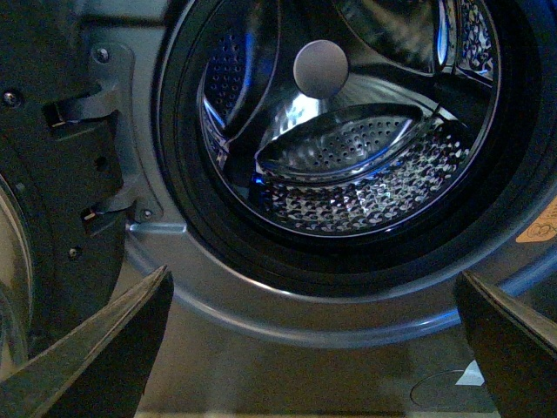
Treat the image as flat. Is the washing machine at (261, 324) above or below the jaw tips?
below

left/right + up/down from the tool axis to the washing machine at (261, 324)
30 millimeters left, 264 millimeters down

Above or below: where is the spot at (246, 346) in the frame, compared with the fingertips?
below

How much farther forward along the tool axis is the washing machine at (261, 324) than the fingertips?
223 millimeters

